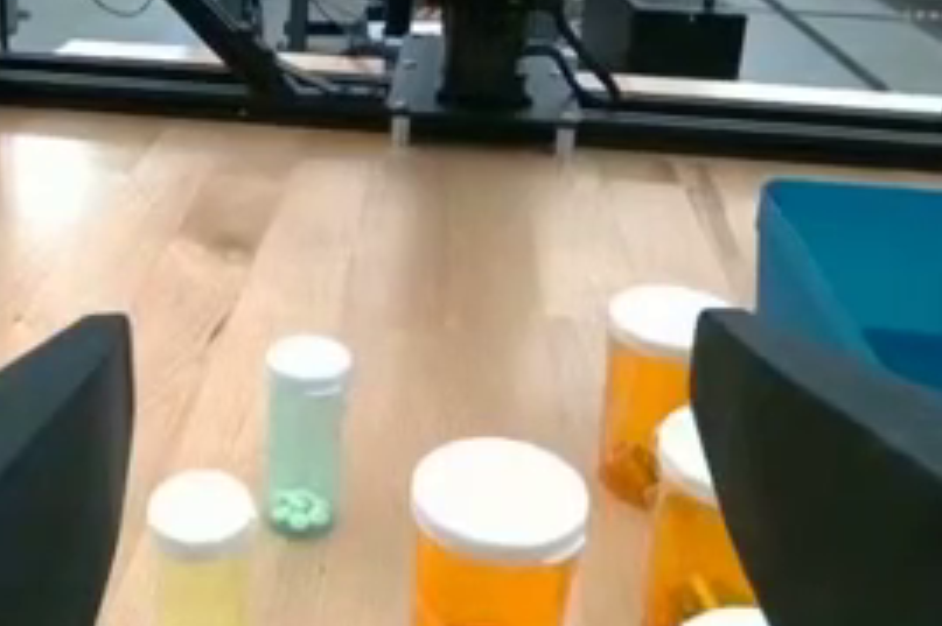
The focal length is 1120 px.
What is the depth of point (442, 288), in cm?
51.5
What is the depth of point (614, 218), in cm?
59.4
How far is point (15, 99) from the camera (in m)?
0.75
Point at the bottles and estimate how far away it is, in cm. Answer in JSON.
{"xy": [492, 575], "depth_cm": 26.8}
